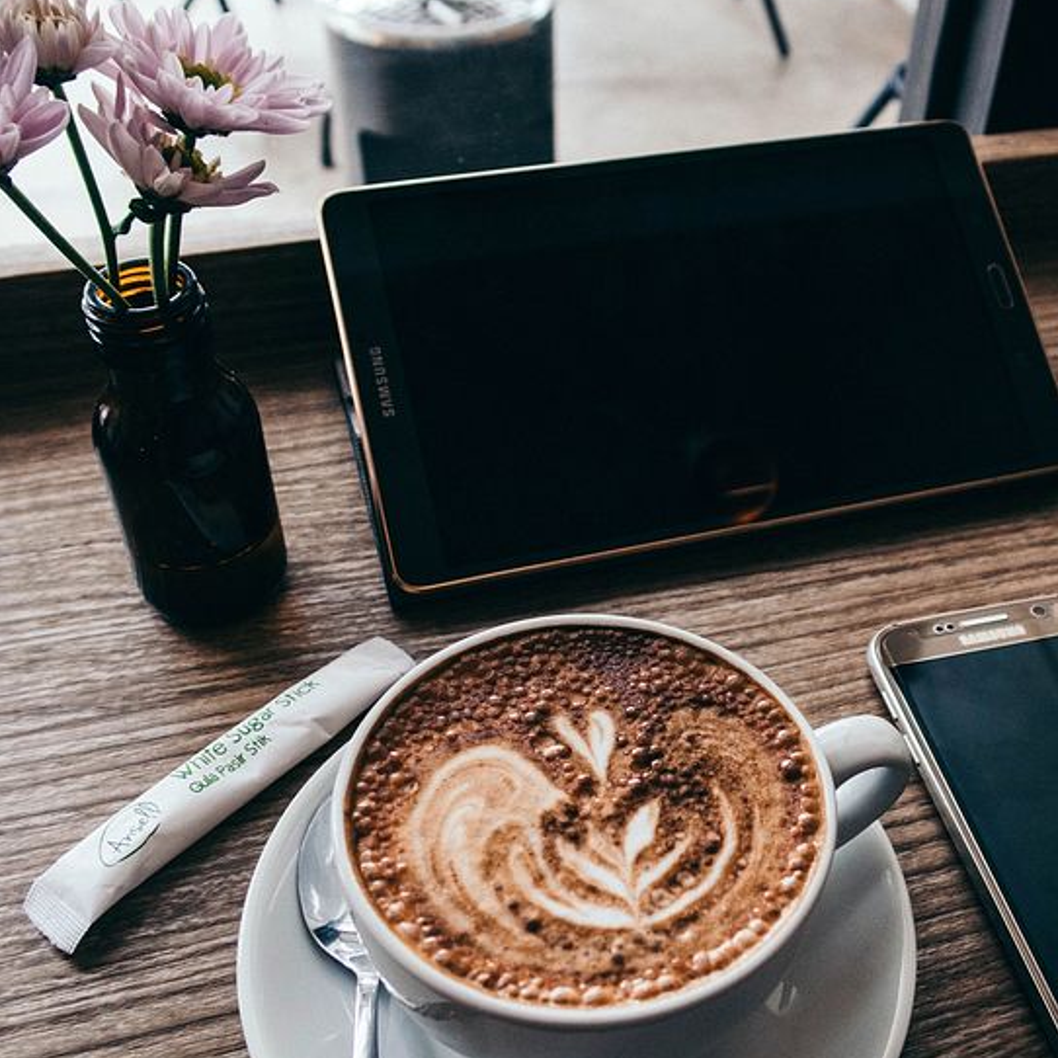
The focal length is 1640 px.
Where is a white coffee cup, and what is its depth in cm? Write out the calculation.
Pixel: (662, 1016)
Endpoints: (416, 1019), (908, 762)
Size in the image = sqrt((908 - 416)**2 + (1019 - 762)**2) = 555 px
Actual size ~ 11.0 cm
Distance = focal length * actual size / size in the image = 1640 * 11.0 / 555 = 32.5 cm
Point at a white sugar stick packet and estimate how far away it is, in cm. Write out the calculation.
Pixel: (205, 791)
Endpoints: (34, 920), (397, 647)
Size in the image = sqrt((397 - 34)**2 + (920 - 647)**2) = 454 px
Actual size ~ 10.9 cm
Distance = focal length * actual size / size in the image = 1640 * 10.9 / 454 = 39.4 cm
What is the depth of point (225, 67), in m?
0.384
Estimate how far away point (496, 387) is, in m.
0.465
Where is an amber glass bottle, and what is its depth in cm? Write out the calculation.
Pixel: (182, 455)
Endpoints: (131, 268), (225, 615)
Size in the image = sqrt((225 - 131)**2 + (615 - 268)**2) = 360 px
Actual size ~ 9.1 cm
Distance = focal length * actual size / size in the image = 1640 * 9.1 / 360 = 41.5 cm
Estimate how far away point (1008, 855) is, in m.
0.398
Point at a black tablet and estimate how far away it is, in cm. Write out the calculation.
Pixel: (680, 346)
Endpoints: (346, 381), (1025, 311)
Size in the image = sqrt((1025 - 346)**2 + (381 - 311)**2) = 683 px
Actual size ~ 20.2 cm
Distance = focal length * actual size / size in the image = 1640 * 20.2 / 683 = 48.5 cm
